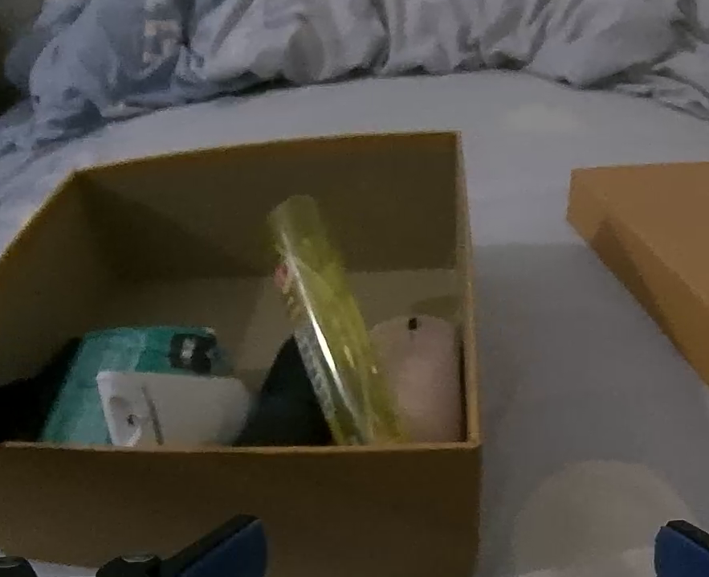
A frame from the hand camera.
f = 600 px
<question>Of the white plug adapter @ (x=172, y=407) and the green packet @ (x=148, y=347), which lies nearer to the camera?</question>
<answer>the white plug adapter</answer>
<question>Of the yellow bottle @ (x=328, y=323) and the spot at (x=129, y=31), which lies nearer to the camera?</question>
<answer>the yellow bottle @ (x=328, y=323)</answer>
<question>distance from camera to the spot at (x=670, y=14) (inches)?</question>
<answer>30.6 inches</answer>
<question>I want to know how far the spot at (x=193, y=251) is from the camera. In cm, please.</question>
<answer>46.3 centimetres</answer>
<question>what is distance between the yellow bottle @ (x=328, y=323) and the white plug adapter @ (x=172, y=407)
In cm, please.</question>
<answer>9.7 centimetres</answer>
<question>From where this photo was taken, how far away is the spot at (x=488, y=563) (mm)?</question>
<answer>263 millimetres</answer>
